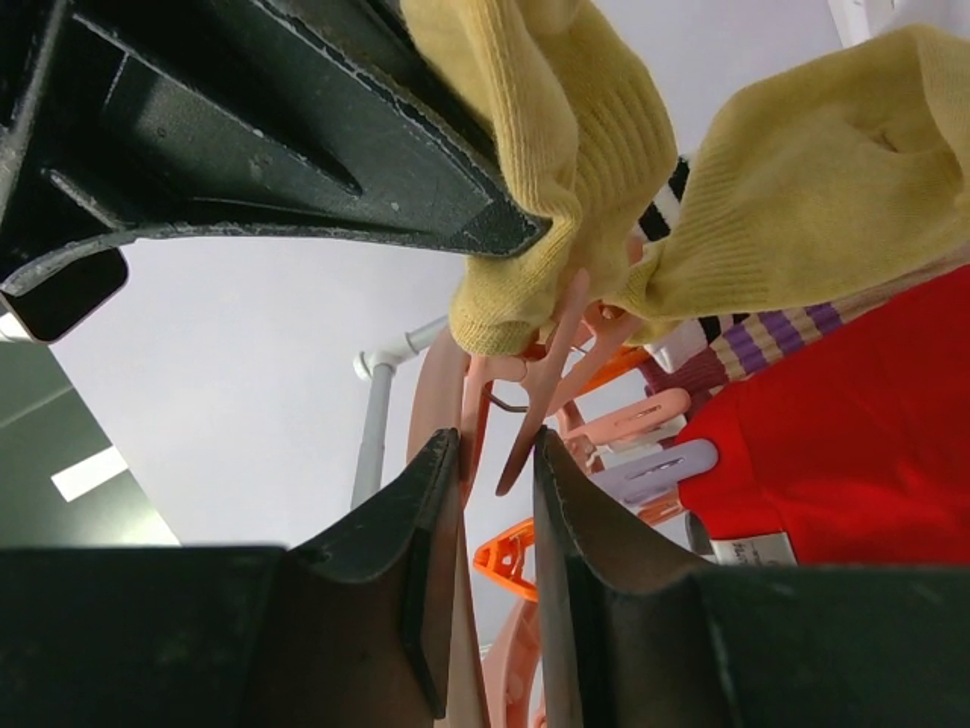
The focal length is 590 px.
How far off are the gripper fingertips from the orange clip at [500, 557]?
Approx. 14.4 centimeters
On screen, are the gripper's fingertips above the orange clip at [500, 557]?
Yes
